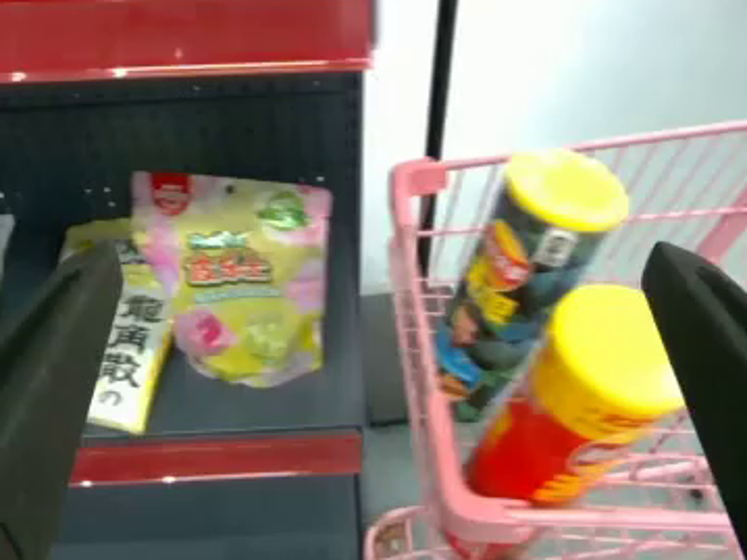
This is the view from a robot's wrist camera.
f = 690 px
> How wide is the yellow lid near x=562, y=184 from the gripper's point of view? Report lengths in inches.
2.7
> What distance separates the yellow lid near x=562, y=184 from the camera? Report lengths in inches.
15.4
